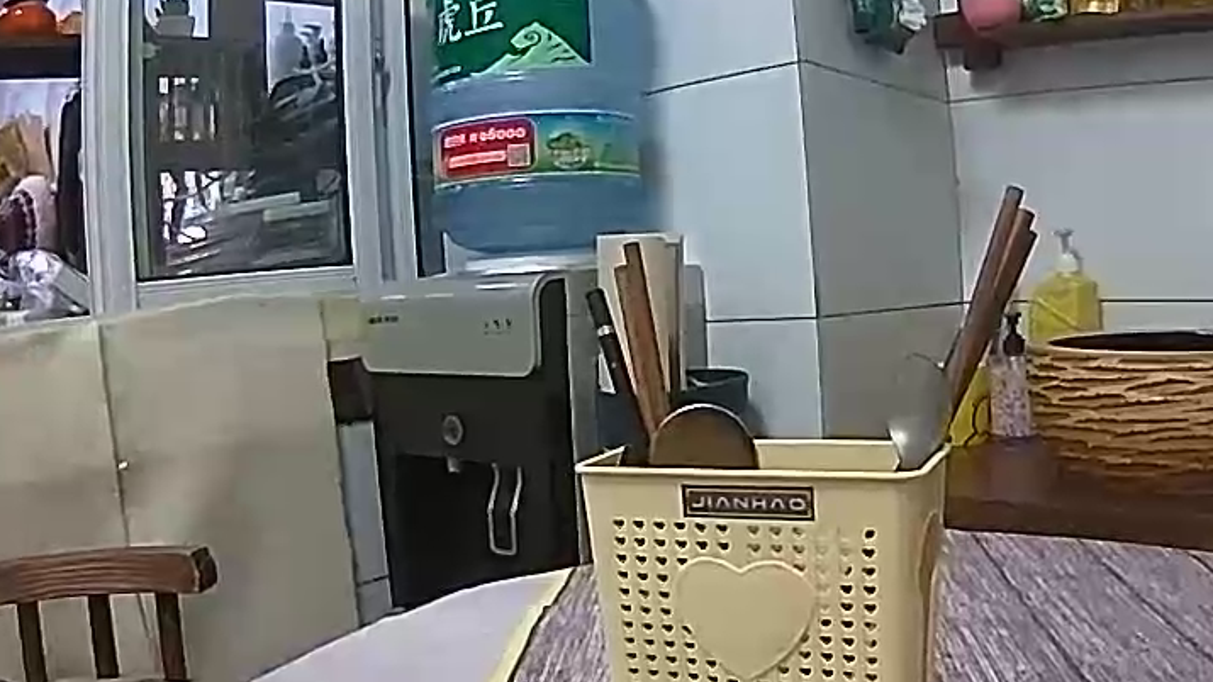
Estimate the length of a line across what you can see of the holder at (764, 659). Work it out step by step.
Actual size ≈ 13.3 cm
Opposite edges: (606, 630), (930, 644)
Size in the image = sqrt((930 - 606)^2 + (644 - 630)^2) = 324 px
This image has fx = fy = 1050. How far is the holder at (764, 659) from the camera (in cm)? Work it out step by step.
Depth = focal length * actual size / size in the image = 1050 * 13.3 / 324 = 43.1 cm
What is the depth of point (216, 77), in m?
1.168
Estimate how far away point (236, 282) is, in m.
1.193
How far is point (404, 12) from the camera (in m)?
1.303
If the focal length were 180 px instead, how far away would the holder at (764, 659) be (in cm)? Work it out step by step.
Depth = focal length * actual size / size in the image = 180 * 13.3 / 324 = 7.4 cm
